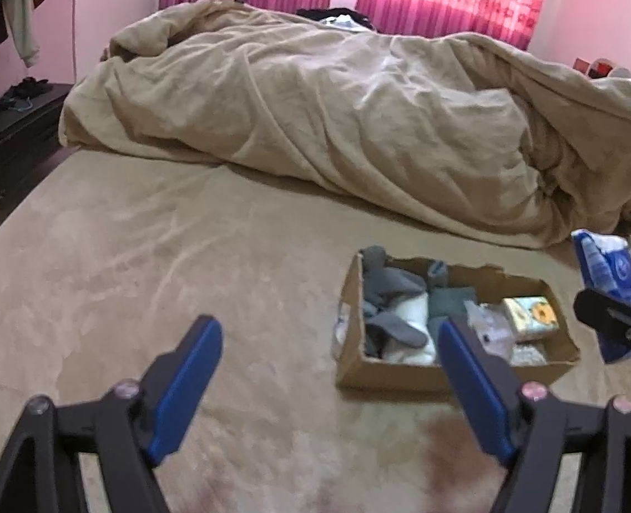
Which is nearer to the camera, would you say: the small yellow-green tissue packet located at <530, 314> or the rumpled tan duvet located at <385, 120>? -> the small yellow-green tissue packet
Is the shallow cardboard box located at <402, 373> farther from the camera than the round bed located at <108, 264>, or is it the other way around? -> the round bed
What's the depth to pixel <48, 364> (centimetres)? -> about 24.7 cm
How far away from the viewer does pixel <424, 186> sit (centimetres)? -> about 47.7 cm
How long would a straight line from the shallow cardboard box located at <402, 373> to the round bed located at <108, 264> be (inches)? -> about 13.2 in
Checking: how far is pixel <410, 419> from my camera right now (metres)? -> about 0.285 m
